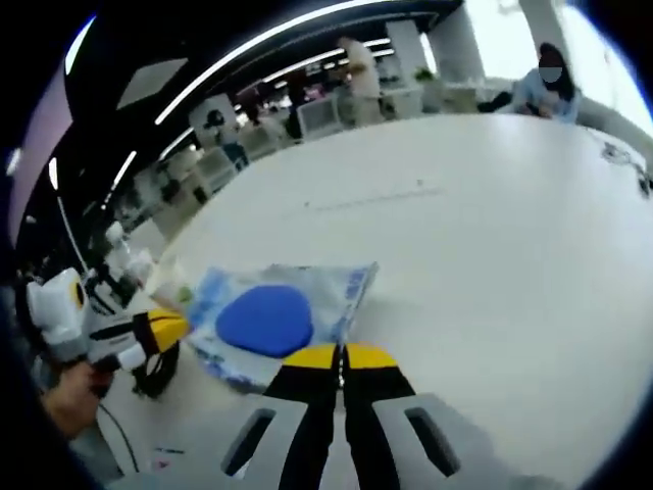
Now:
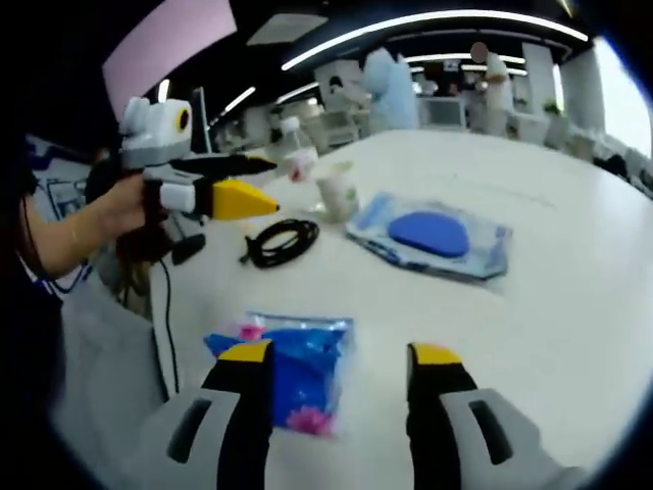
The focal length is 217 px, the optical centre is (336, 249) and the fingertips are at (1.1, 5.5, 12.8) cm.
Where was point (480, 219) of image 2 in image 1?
[327, 274]
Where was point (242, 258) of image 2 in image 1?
[135, 389]
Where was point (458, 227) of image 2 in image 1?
[298, 298]
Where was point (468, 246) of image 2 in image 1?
[311, 328]
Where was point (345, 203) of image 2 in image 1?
[182, 306]
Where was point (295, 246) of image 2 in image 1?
[163, 367]
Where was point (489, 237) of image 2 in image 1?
[337, 302]
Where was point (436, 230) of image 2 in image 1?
[268, 315]
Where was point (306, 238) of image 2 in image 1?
[168, 356]
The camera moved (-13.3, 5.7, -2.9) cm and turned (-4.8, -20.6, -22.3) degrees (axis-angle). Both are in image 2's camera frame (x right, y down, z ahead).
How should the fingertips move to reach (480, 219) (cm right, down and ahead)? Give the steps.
Match in image 1: (327, 274)
Lens distortion: too large to triangulate
Depth ≈ 24.3 cm
Right of the camera ≈ 19.2 cm
Down from the camera ≈ -3.9 cm
Offset = (right, down, depth) - fingertips = (19.2, -3.9, 24.3) - (1.1, 5.5, 12.8) = (18.1, -9.4, 11.5) cm
Would closing now pinch that exact spot? no
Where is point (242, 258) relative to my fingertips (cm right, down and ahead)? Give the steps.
Match in image 1: (135, 389)
Lens distortion: too large to triangulate
Depth ≈ 30.6 cm
Right of the camera ≈ -14.3 cm
Down from the camera ≈ 1.4 cm
Offset = (right, down, depth) - fingertips = (-14.3, 1.4, 30.6) - (1.1, 5.5, 12.8) = (-15.4, -4.1, 17.8) cm
Would closing now pinch that exact spot? no
